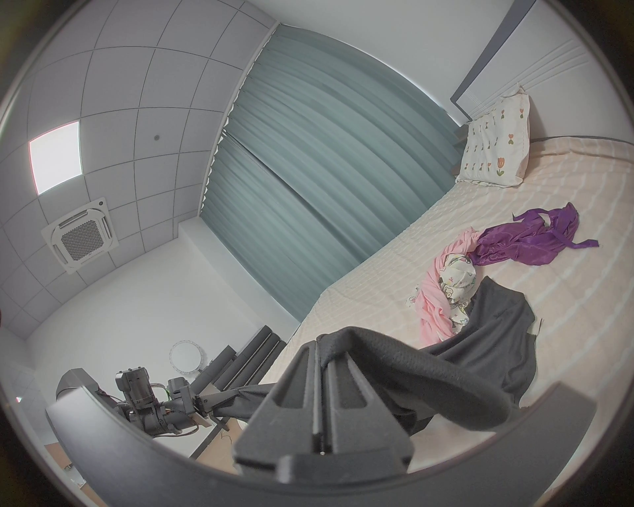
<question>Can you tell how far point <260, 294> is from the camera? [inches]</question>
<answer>That's 111.2 inches.</answer>
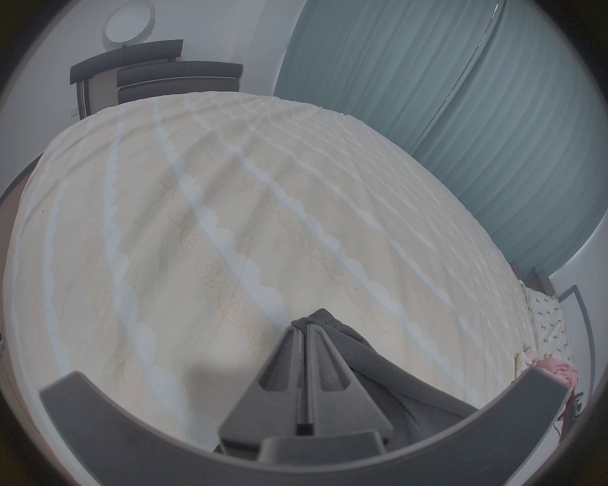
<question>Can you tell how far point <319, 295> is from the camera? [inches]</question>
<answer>That's 4.5 inches.</answer>
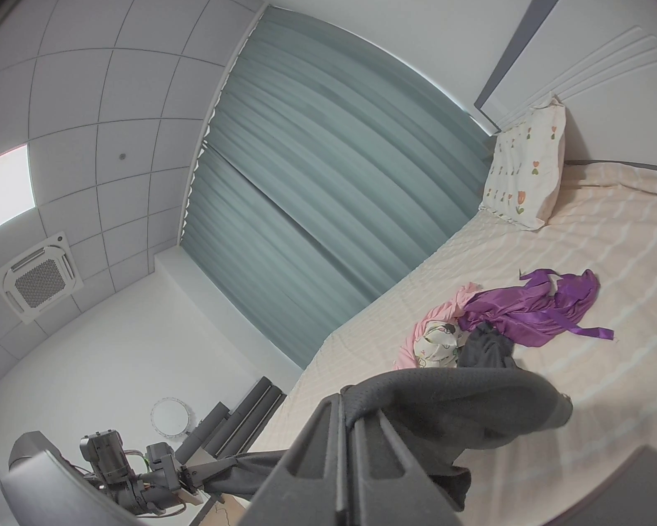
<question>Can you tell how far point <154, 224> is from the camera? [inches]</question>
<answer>That's 94.4 inches.</answer>
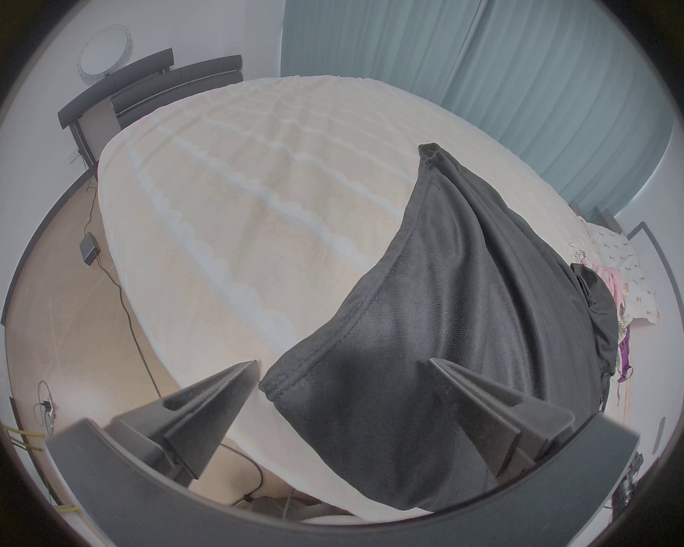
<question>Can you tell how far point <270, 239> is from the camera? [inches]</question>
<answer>That's 5.3 inches.</answer>
